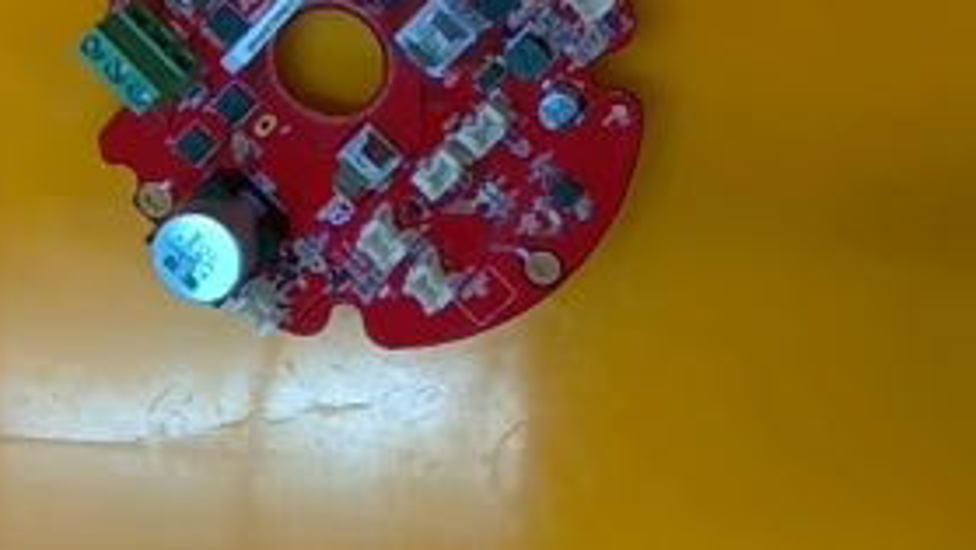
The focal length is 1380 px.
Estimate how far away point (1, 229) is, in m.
0.25
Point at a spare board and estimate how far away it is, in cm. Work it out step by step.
Location: (379, 106)
Edge pixels: (121, 101), (641, 128)
Size in pixels = √((641 − 121)² + (128 − 101)²) = 521 px
Actual size ≈ 8.6 cm
Distance from the camera = focal length × actual size ÷ size in pixels = 1380 × 8.6 ÷ 521 = 22.8 cm
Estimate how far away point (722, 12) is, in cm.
23.4
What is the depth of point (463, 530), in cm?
28.2
